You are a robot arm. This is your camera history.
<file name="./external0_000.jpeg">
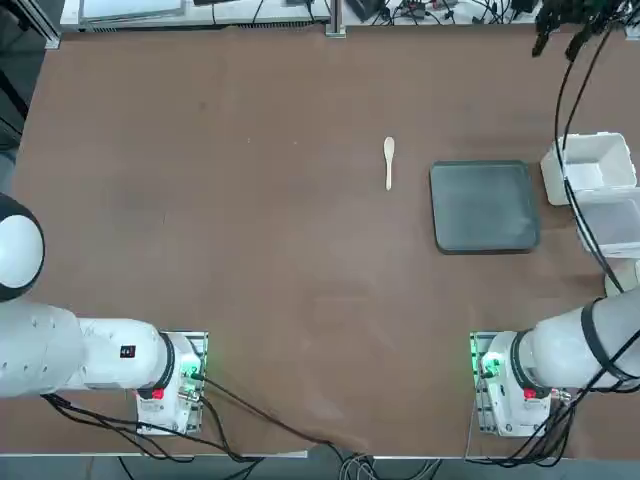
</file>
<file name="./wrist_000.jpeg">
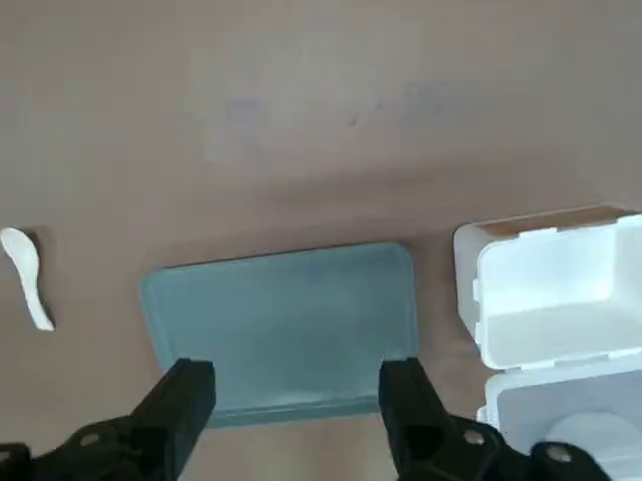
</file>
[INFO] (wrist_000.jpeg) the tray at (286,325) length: 358 millimetres.
